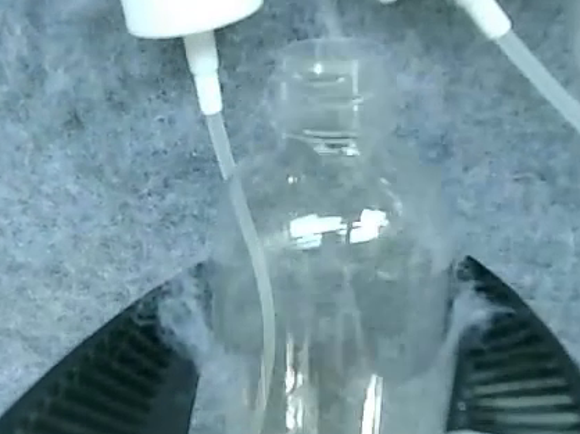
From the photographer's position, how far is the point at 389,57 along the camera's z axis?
115mm

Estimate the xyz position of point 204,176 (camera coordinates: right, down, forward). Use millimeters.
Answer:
(-17, -8, 125)

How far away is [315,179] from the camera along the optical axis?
0.114 m

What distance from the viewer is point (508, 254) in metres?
0.135

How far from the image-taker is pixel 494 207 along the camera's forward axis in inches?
5.10

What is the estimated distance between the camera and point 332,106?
11.5 centimetres

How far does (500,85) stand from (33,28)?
0.086 meters

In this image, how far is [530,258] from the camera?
0.135 metres

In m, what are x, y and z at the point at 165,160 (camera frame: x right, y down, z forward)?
(-0.025, -0.011, 0.124)

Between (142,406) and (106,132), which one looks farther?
(106,132)

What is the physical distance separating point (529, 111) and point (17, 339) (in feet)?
0.398

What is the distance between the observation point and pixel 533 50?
0.115 m

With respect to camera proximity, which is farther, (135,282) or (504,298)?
(135,282)

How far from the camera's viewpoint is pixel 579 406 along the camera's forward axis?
9.0 centimetres

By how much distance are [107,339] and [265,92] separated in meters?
0.053

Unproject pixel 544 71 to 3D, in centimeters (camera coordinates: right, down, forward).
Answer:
(4.6, -2.6, 11.7)

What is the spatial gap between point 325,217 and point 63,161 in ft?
0.178

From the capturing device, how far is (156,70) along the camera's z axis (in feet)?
0.378

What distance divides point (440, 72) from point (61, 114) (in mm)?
72

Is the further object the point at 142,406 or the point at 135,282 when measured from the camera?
the point at 135,282

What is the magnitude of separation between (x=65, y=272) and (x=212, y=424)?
0.052 m
